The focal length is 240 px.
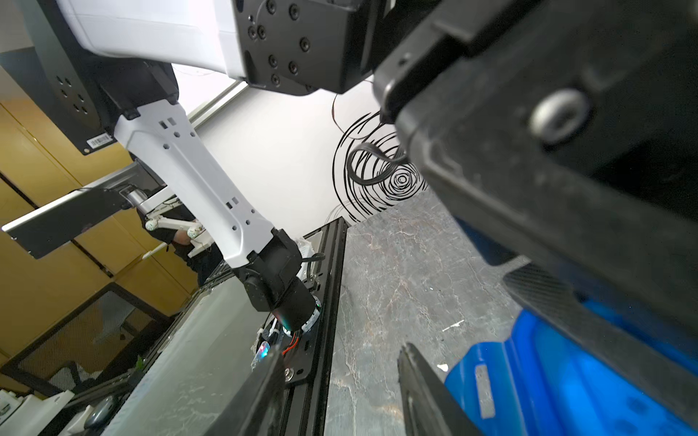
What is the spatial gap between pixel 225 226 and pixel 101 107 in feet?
0.513

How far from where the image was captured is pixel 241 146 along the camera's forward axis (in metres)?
0.615

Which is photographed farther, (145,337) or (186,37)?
(145,337)

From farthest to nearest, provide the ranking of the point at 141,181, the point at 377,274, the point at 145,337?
1. the point at 145,337
2. the point at 141,181
3. the point at 377,274

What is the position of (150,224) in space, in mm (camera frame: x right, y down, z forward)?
(-535, 19, 680)

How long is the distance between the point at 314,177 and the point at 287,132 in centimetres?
12.1

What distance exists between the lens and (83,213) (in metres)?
0.615

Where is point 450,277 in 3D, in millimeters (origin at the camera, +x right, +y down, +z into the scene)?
(143, 74, 321)

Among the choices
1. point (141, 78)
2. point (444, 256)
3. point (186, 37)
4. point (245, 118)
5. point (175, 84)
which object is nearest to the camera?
point (186, 37)

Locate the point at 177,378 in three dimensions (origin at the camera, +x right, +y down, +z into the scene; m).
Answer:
(-0.323, 0.296, 0.478)

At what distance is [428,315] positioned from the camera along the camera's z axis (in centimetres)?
29.5

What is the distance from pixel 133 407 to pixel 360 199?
0.628 meters

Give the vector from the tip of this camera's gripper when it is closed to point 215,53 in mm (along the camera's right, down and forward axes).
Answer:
(-85, -152, 67)

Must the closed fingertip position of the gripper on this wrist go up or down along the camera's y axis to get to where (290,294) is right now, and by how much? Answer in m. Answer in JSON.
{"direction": "down", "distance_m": 0.056}

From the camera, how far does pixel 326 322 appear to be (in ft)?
1.242

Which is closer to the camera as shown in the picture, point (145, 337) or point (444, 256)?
point (444, 256)

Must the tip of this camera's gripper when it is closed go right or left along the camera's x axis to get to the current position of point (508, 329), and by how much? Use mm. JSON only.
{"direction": "right", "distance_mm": 161}

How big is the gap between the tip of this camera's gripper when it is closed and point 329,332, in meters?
0.290

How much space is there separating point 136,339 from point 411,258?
147.8 cm

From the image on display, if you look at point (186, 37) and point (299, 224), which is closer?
point (186, 37)

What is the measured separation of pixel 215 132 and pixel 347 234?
40.4cm

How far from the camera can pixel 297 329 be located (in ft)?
1.221

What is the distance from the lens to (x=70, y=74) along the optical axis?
0.707ft

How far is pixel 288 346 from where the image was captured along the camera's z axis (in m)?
0.359

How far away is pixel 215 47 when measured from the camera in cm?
16.0

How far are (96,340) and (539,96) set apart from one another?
1.794 metres

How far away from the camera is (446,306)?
0.292m
